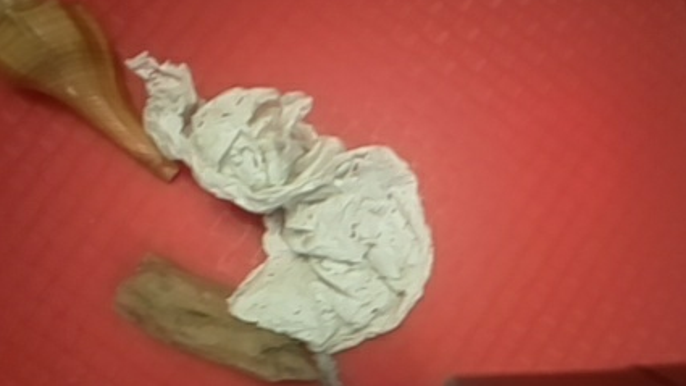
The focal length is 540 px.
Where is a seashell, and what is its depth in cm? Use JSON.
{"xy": [44, 41], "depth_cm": 14.0}
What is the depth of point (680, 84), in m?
0.19
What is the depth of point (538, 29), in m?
0.18
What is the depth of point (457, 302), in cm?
17.5
